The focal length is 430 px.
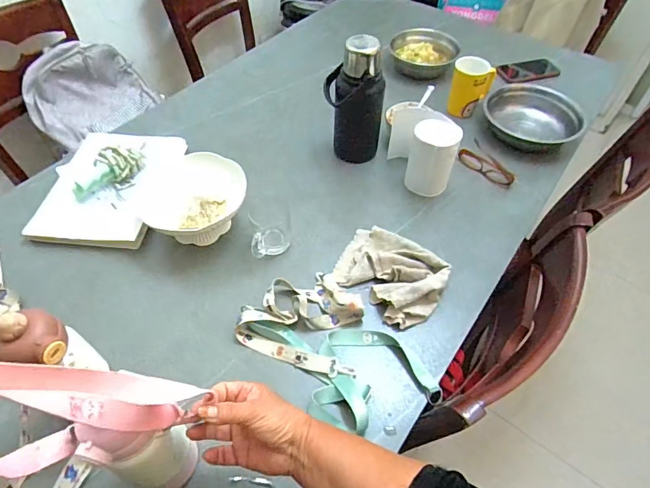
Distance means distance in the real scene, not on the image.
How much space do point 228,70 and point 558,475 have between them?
163.4 centimetres

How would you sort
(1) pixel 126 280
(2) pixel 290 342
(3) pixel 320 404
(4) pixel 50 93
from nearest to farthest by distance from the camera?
1. (3) pixel 320 404
2. (2) pixel 290 342
3. (1) pixel 126 280
4. (4) pixel 50 93

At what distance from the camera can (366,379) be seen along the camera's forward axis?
63.7cm

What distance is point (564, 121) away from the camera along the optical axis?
3.022 ft

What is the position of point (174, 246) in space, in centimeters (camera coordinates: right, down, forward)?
(-27.8, 0.4, 79.2)

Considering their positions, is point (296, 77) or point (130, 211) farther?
point (296, 77)

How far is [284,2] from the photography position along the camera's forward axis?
67.59 inches

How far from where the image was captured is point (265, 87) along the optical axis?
1.112m

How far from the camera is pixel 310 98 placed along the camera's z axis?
107.5 cm

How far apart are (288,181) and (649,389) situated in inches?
48.99

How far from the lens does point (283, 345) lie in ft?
2.178

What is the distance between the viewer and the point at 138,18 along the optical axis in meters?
1.455

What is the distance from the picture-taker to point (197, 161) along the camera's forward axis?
809 mm

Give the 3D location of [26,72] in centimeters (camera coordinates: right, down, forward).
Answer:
(-81.8, -47.0, 117.3)

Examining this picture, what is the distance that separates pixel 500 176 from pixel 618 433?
0.986 metres

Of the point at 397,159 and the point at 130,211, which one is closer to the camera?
the point at 130,211

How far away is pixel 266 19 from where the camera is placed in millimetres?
1727

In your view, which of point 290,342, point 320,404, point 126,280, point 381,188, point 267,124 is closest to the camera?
point 320,404

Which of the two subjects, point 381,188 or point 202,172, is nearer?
point 202,172

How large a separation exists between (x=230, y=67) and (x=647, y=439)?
1581 millimetres

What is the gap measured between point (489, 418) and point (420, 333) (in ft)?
3.499

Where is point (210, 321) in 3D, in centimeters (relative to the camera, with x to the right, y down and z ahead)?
(-19.0, 12.7, 70.8)

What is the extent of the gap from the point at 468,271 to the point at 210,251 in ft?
1.517
